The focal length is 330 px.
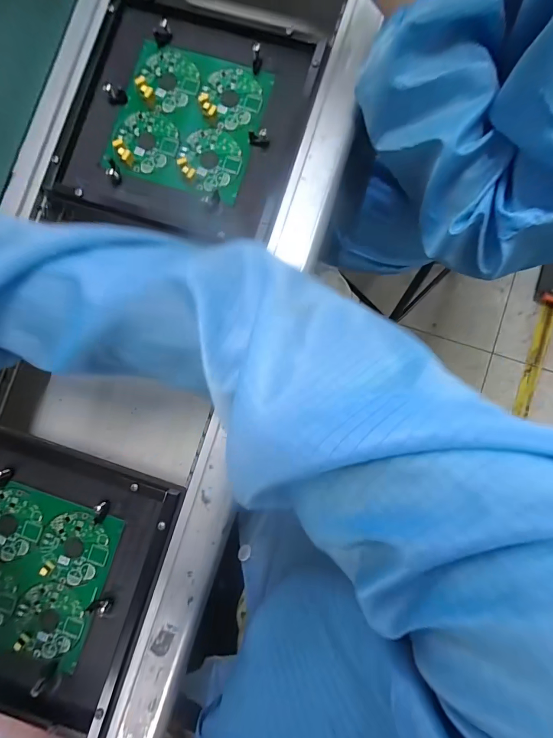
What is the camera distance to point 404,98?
27.6 centimetres

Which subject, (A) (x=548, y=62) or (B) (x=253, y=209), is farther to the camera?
(B) (x=253, y=209)

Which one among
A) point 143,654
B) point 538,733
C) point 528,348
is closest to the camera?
point 538,733

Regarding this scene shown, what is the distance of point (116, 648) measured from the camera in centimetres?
30.1

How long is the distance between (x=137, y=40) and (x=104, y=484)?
1.510ft

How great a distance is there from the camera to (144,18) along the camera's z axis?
1.165 ft

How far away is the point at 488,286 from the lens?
103.6 centimetres

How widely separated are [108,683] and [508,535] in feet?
1.24

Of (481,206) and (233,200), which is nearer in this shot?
(481,206)

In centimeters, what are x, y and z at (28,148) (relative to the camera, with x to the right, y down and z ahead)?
(-25.1, -22.3, 33.7)

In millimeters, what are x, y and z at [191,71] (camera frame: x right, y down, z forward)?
(-88, -310, 347)

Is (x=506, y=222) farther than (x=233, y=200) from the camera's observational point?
No

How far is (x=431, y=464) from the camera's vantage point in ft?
0.40

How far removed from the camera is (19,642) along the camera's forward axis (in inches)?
11.94

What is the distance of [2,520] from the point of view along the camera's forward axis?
0.32m

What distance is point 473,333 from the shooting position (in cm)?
104.2

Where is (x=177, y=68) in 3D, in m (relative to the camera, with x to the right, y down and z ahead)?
(-0.104, -0.314, 0.347)

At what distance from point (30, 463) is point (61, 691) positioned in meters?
0.21

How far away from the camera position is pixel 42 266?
0.616ft

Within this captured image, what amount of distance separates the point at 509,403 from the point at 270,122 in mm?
1057

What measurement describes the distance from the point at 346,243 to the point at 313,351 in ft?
1.60

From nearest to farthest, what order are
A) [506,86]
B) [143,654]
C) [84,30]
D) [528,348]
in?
[506,86] < [143,654] < [84,30] < [528,348]

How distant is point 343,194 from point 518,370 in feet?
2.85
